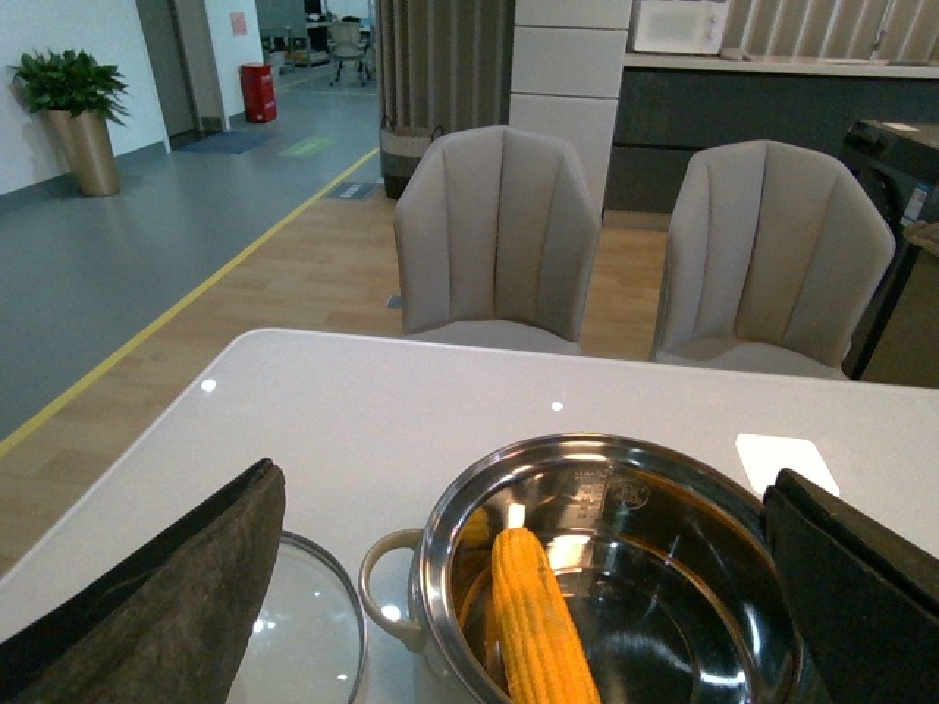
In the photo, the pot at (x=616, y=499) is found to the right of the gripper.
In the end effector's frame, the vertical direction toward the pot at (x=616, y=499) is down.
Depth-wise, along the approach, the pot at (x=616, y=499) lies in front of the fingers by 24.4 centimetres.
